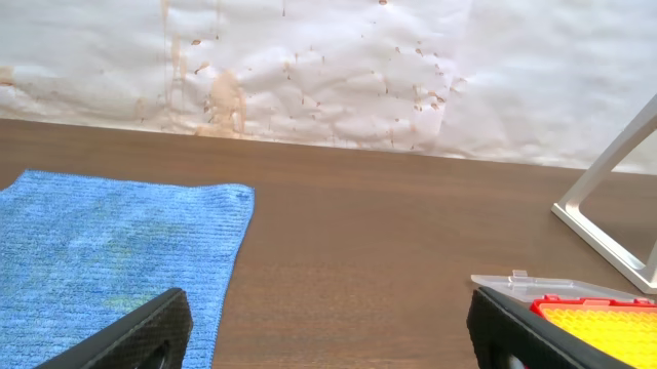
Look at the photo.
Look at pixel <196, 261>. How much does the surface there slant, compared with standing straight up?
roughly 90°
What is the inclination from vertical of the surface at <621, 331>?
roughly 82°
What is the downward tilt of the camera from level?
roughly 30°
